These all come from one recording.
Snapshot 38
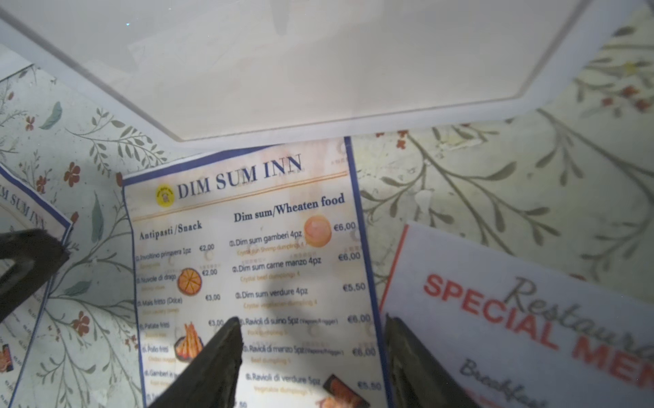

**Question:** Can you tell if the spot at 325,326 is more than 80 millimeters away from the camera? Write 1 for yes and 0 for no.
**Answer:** 1

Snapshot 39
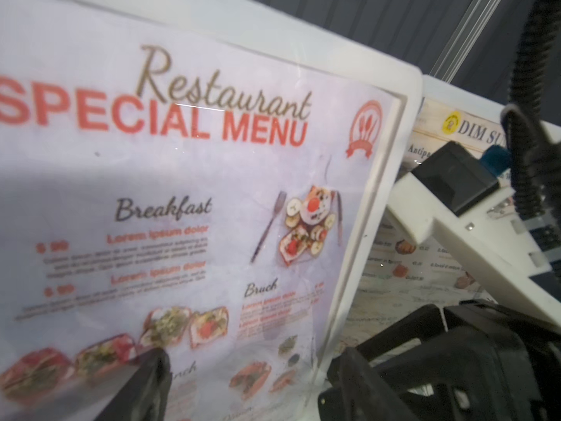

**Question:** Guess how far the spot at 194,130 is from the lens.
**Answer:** About 69 millimeters

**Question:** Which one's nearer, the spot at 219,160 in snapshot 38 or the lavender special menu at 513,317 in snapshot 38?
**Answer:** The lavender special menu at 513,317 in snapshot 38

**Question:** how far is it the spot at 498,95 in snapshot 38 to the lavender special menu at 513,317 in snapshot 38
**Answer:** About 77 millimeters

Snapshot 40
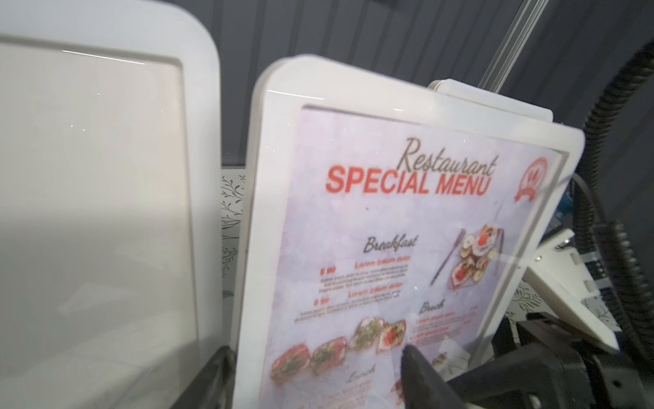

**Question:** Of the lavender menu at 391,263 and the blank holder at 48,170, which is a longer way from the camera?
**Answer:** The lavender menu

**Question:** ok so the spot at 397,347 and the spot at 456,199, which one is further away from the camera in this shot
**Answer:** The spot at 397,347

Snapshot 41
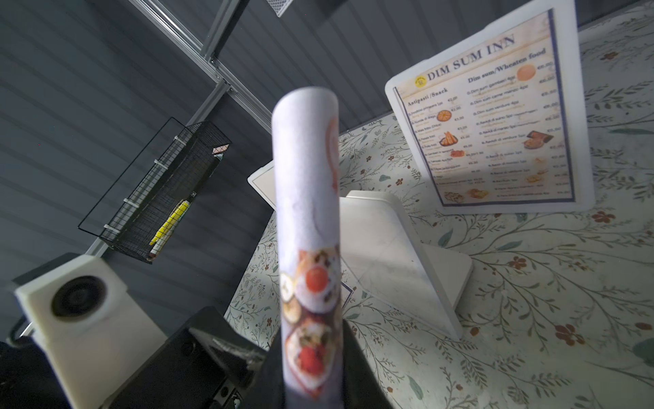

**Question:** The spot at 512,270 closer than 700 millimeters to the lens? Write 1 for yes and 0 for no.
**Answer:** 1

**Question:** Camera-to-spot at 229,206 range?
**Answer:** About 789 millimeters

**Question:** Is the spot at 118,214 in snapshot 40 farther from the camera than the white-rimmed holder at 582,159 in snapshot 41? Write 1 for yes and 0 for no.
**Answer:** 0

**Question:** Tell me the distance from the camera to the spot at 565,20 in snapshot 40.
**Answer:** About 592 millimeters

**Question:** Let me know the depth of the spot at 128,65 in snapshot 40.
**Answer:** About 66 millimeters

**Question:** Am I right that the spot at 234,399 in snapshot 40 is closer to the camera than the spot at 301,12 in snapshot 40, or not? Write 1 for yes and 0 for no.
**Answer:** 1

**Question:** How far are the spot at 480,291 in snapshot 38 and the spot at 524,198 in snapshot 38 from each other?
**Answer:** About 37 millimeters

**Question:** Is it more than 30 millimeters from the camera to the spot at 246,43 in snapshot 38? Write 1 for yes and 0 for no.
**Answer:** 1

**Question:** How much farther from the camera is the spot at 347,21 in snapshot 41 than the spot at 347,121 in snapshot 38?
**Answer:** 443 millimeters

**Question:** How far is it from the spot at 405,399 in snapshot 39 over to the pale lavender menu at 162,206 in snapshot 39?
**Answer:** About 140 millimeters

